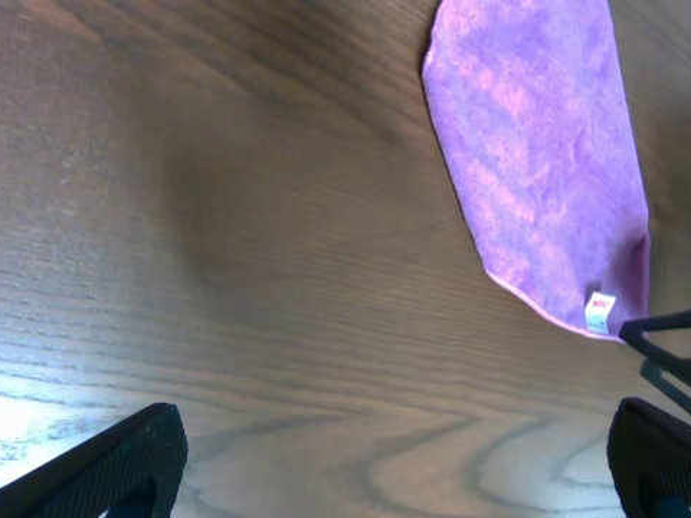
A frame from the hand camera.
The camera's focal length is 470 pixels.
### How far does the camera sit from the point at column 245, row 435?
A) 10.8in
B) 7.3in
A

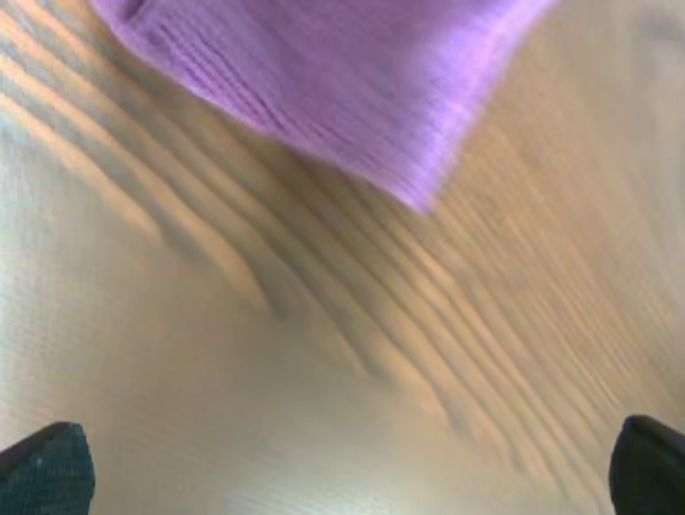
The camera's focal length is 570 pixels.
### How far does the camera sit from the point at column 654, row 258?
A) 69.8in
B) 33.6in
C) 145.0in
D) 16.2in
D

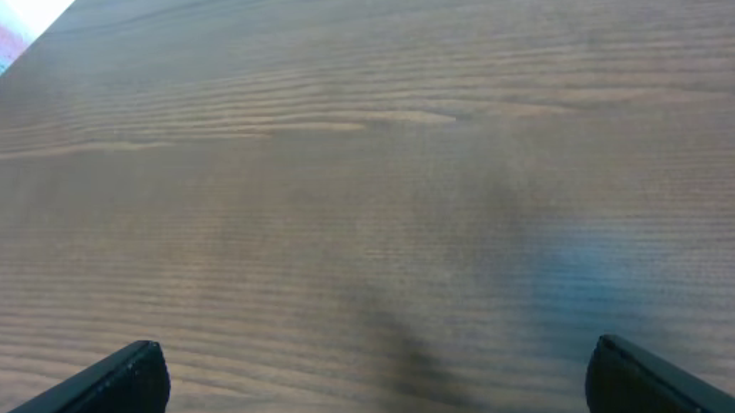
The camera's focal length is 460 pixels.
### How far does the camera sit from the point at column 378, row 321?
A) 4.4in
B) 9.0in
B

